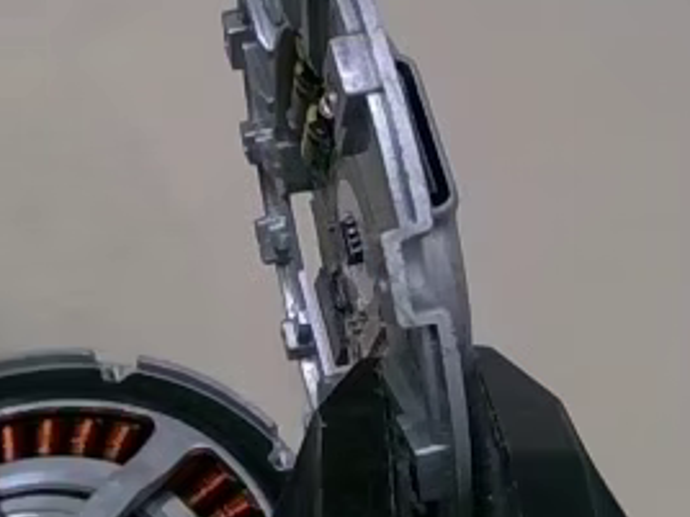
Does the gap between the lens and the spot at pixel (423,423) exceed 35 millimeters?
yes

Does the gap between the lens and the spot at pixel (263,430) exceed 70 millimeters?
yes

Does the gap between the lens and the spot at pixel (343,153) exceed 200 millimeters?
no

Does the gap between the lens and the spot at pixel (441,423) exceed 170 millimeters?
no

Does the gap between the lens and the spot at pixel (6,428) exceed 290 millimeters?
no

